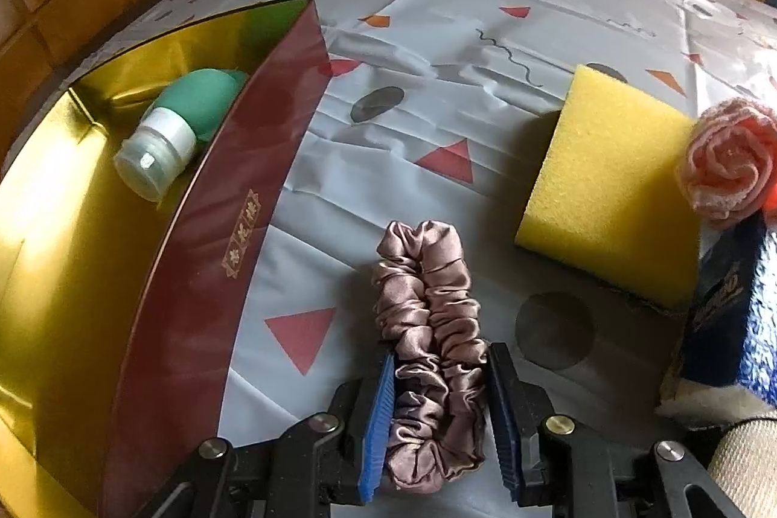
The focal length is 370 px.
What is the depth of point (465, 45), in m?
0.213
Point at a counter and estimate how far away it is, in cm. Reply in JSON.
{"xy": [442, 35], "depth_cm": 22.0}
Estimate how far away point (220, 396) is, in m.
0.111
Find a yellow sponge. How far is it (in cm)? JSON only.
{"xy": [605, 180], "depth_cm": 12.3}
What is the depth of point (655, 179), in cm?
12.4
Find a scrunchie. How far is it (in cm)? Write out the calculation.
Location: (427, 349)
Endpoints: (395, 358), (486, 353)
Span in pixels = sqrt((486 - 395)^2 + (358 - 353)^2) = 91 px
Physical span: about 2.8 cm
Depth = focal length * physical span / span in pixels = 370 * 2.8 / 91 = 11.4 cm
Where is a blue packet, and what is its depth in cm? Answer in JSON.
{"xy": [738, 319], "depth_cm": 8.2}
